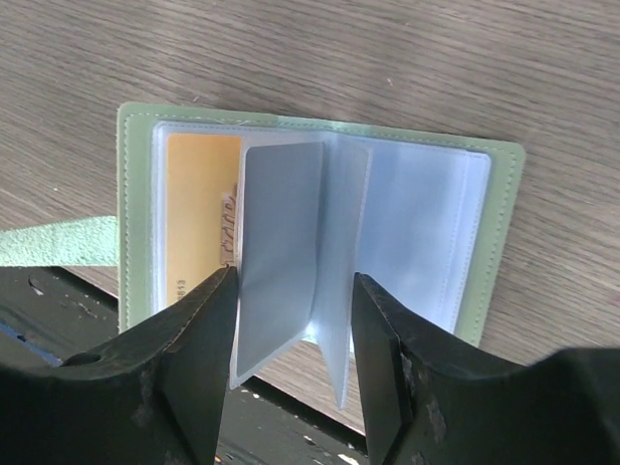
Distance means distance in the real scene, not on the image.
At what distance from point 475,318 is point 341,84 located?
112mm

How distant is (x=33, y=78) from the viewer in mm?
234

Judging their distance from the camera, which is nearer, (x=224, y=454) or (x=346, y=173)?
(x=346, y=173)

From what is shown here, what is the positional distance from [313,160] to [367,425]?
102mm

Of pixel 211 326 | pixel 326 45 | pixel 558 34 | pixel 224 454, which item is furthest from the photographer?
pixel 224 454

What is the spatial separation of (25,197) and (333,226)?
7.86 inches

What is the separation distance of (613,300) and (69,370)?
17.9cm

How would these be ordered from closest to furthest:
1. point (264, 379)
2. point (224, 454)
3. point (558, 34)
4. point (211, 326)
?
point (211, 326) → point (558, 34) → point (264, 379) → point (224, 454)

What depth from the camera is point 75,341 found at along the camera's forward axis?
0.27 metres

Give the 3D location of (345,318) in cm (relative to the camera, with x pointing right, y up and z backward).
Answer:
(1.4, -3.4, -17.3)

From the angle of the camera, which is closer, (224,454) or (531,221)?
(531,221)

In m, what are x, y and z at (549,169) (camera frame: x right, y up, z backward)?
(0.087, 0.023, -0.161)

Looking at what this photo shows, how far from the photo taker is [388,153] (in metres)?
0.17

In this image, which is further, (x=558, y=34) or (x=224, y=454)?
(x=224, y=454)

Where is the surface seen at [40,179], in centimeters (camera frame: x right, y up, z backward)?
(-15.8, 3.1, -25.0)

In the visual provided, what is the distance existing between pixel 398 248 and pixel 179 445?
12.3 centimetres

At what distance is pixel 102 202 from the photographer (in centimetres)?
23.7

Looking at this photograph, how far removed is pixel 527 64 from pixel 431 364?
0.13 metres

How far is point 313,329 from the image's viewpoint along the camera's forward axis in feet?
0.65

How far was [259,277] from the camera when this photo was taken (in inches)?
6.34

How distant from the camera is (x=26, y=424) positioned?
41mm

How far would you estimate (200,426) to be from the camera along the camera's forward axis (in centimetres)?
9.8

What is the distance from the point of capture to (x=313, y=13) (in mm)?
176
